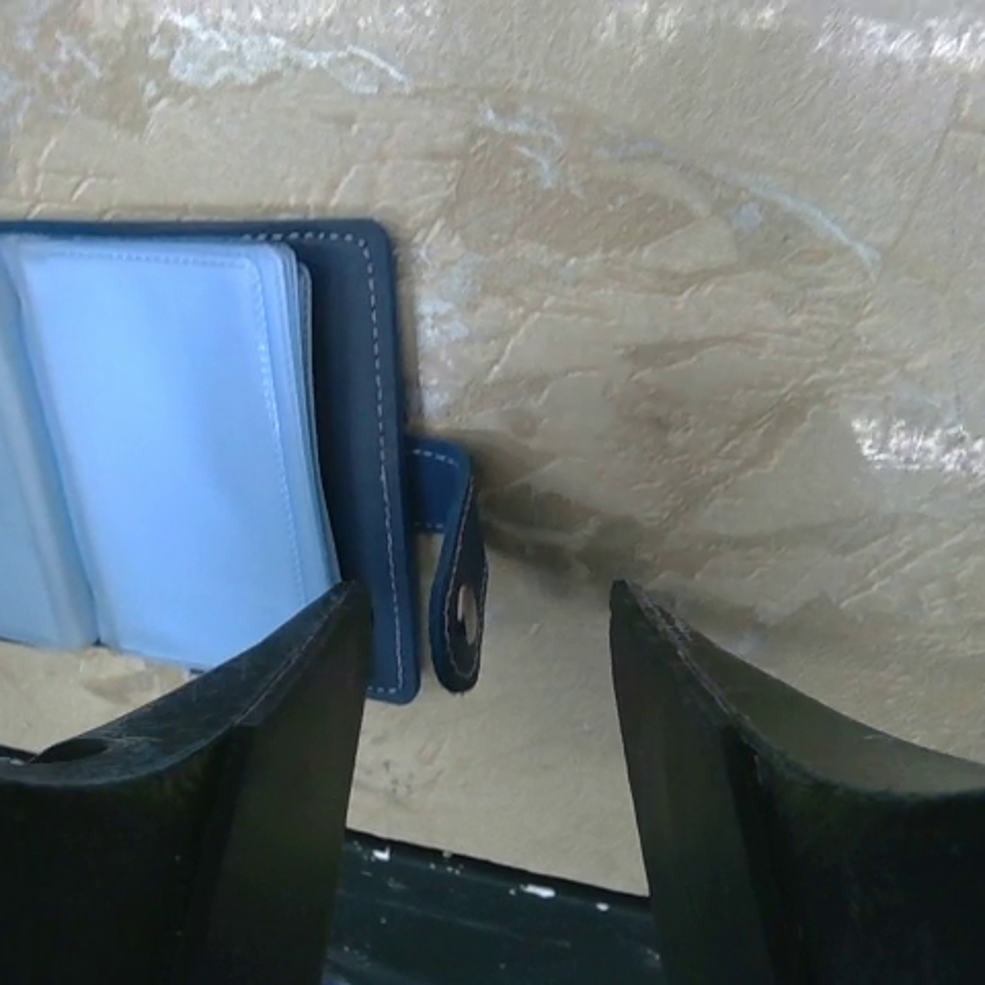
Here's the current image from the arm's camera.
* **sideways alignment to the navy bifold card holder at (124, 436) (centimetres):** 7.4 left
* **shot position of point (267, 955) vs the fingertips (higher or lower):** lower
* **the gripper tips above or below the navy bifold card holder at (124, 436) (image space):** below
